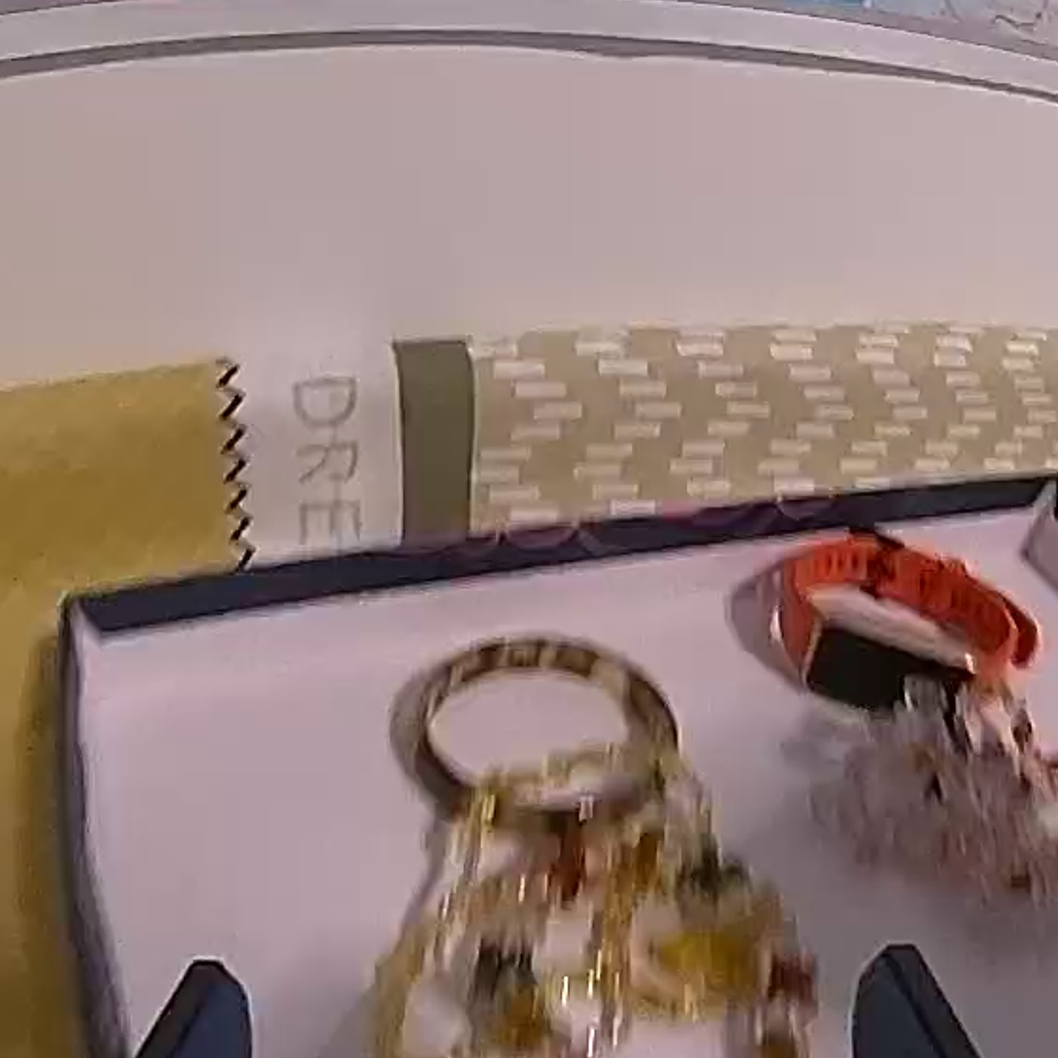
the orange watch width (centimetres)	6.7
